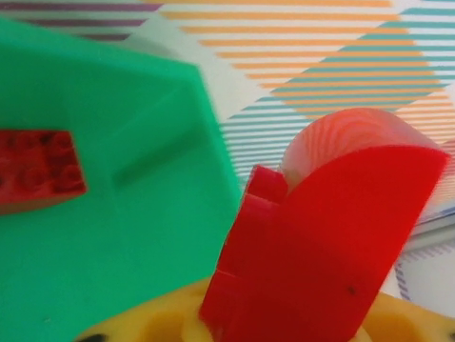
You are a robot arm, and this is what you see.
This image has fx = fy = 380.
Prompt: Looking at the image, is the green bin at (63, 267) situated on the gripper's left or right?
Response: Left for the green bin.

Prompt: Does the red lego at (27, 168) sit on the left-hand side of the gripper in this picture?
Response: Yes.

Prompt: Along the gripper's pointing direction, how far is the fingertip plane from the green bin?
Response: The green bin: 6.2cm.

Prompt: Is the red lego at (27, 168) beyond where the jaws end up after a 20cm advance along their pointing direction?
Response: No.

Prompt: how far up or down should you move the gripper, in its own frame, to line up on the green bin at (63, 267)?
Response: Go 4.9cm down.

